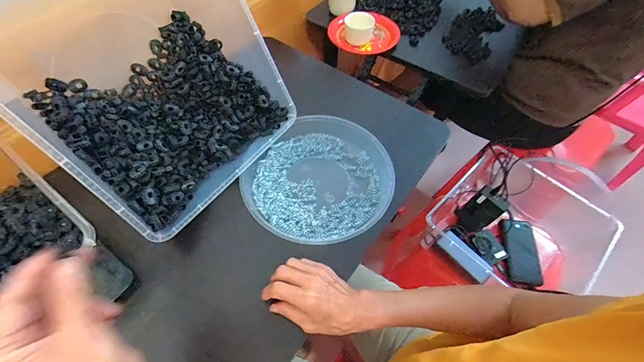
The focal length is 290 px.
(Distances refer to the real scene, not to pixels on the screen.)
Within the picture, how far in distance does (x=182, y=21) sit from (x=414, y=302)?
1.764 ft

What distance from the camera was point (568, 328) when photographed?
231mm

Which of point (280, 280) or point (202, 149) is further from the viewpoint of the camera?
point (202, 149)

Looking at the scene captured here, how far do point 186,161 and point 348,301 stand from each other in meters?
0.311

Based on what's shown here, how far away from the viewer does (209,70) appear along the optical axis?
47.4 centimetres

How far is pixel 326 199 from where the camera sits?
0.479 metres

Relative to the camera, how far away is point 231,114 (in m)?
0.485

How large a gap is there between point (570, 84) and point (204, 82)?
0.845 m

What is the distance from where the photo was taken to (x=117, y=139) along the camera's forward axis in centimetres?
40.6

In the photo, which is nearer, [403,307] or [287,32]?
[403,307]

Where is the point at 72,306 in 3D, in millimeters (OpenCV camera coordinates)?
(-177, 89, 208)

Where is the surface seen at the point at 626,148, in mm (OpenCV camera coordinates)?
(1555, -169, 1504)

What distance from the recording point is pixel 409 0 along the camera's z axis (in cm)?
75.5

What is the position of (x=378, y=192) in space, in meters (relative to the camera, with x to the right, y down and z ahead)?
(0.092, 0.019, 0.476)

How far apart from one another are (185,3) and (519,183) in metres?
0.821

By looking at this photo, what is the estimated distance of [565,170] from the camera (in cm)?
65.0

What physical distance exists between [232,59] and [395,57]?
0.416 meters

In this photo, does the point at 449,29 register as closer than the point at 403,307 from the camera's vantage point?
No

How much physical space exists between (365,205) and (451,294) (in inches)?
6.69

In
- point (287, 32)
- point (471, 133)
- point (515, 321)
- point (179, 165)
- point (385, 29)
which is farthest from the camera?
point (471, 133)

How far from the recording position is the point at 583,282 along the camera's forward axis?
74.2 centimetres

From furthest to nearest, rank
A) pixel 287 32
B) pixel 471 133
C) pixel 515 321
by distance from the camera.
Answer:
pixel 471 133 → pixel 287 32 → pixel 515 321

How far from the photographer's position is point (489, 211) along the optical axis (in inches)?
28.65
